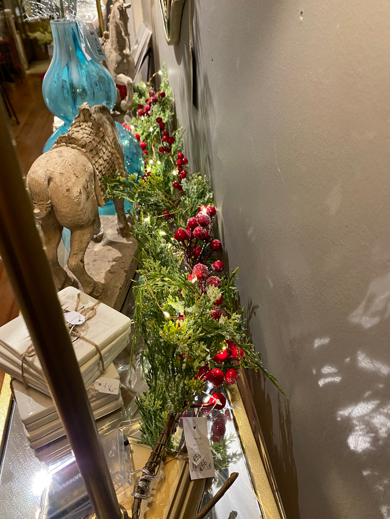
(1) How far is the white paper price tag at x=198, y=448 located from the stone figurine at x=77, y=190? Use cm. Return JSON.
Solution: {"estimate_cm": 37.6}
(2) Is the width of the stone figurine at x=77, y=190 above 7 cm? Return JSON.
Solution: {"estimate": true}
